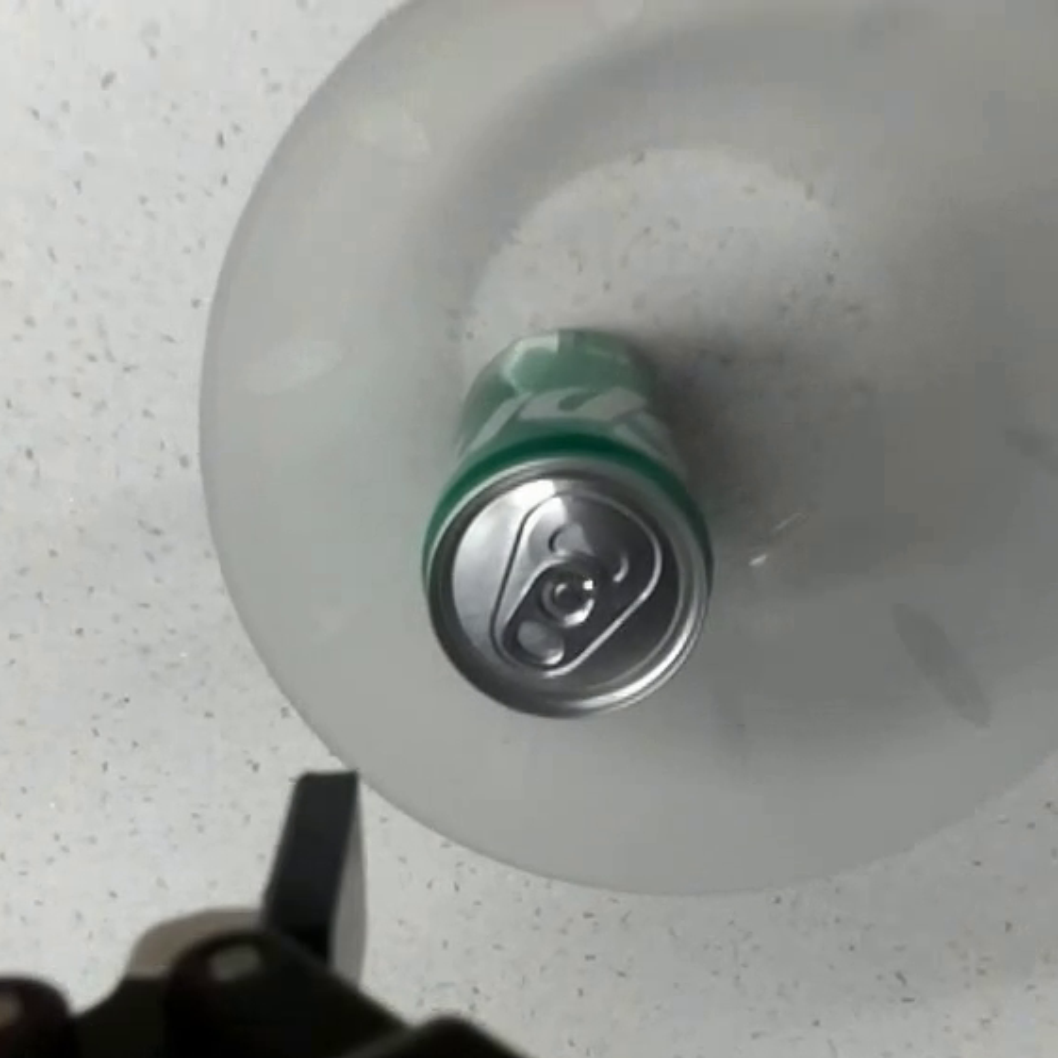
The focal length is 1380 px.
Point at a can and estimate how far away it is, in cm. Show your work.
Pixel: (566, 553)
Edge pixels: (423, 552), (693, 498)
Span in the image = √((693 − 423)² + (552 − 498)²) = 275 px
Real span ≈ 5.1 cm
Distance = focal length × real span / span in the image = 1380 × 5.1 / 275 = 25.6 cm
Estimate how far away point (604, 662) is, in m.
0.264
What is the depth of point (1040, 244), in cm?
31.5
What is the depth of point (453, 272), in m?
0.337
